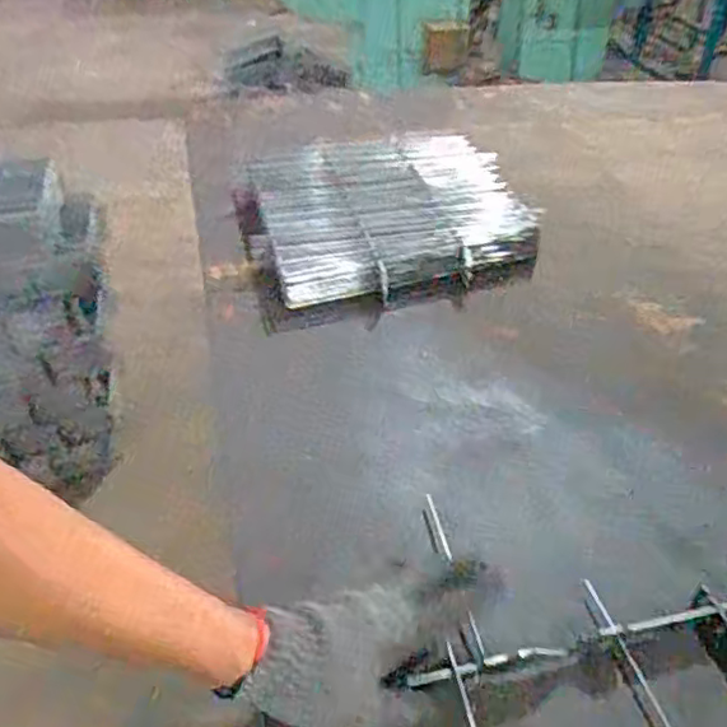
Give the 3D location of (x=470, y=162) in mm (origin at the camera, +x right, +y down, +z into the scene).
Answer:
(153, -288, 1065)

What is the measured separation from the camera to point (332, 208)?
0.98 metres

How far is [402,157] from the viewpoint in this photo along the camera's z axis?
3.513ft

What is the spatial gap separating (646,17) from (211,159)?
72.3 cm

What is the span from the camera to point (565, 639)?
537mm

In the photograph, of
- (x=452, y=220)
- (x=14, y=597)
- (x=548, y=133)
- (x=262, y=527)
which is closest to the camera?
(x=14, y=597)

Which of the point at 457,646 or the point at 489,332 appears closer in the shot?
the point at 457,646

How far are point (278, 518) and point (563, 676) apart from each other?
275mm

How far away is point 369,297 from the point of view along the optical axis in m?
0.91

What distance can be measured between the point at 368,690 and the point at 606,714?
175 millimetres

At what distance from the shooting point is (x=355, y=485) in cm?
69.4

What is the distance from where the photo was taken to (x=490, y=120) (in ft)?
4.12

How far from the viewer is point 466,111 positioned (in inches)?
48.96

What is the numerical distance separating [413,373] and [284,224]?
0.28m

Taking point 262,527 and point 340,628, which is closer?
point 340,628

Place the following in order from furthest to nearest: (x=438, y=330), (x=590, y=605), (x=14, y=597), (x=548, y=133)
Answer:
(x=548, y=133), (x=438, y=330), (x=590, y=605), (x=14, y=597)

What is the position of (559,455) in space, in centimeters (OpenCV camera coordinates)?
(18.7, 8.7, 70.3)

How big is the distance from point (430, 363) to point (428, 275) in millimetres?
142

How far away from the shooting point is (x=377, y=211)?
38.48 inches

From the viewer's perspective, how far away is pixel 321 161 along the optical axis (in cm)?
108.0

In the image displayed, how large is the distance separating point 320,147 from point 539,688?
2.676ft

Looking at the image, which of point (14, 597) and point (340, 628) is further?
point (340, 628)

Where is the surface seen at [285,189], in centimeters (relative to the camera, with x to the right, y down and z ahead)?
(-10.6, -23.8, 102.8)
